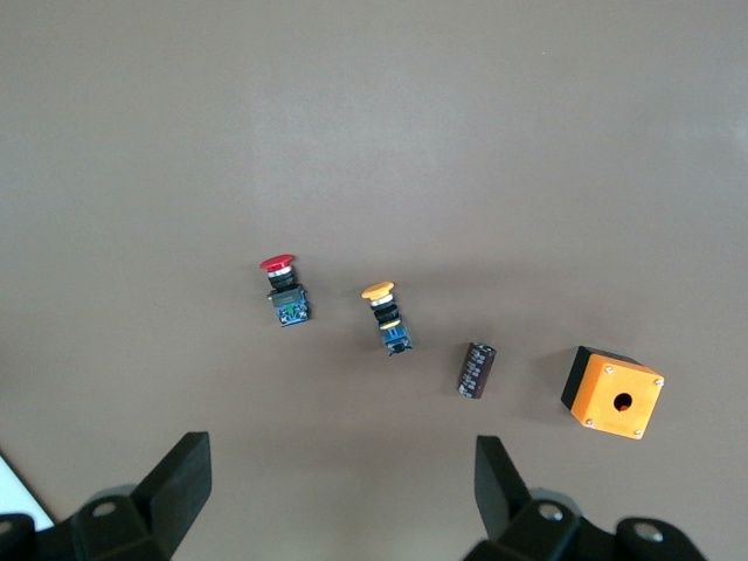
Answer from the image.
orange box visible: Yes
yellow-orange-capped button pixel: [387, 316]
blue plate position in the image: No blue plate in view
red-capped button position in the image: [283, 292]
